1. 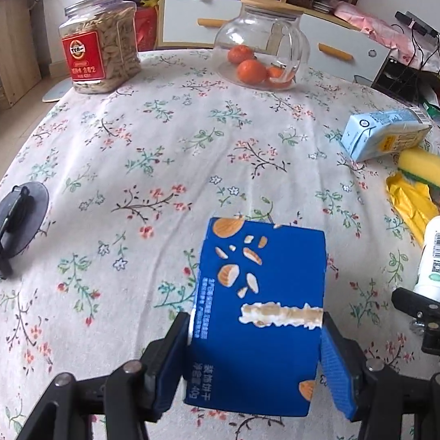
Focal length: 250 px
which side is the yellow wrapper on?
Right
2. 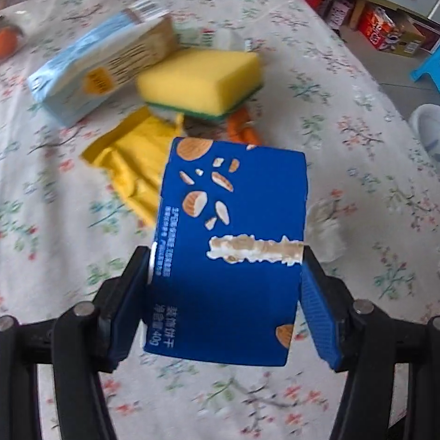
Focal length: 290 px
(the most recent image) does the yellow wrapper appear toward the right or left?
Left
